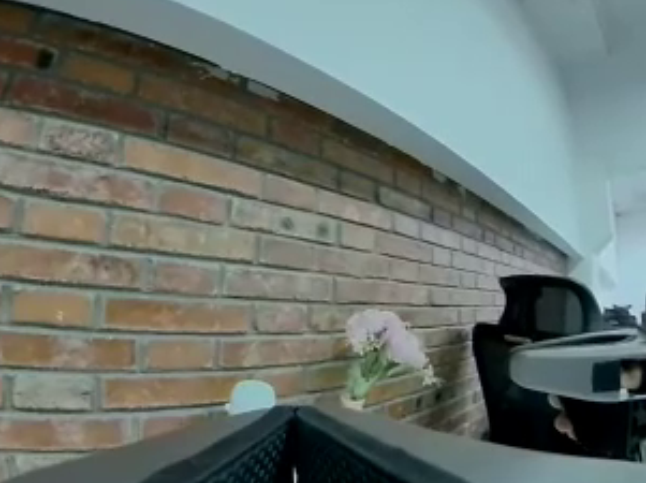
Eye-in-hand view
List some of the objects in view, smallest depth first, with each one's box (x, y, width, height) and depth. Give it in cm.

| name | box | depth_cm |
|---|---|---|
| pink flower bouquet | [343, 309, 95, 99] | 53.5 |
| black office chair | [472, 275, 159, 184] | 67.7 |

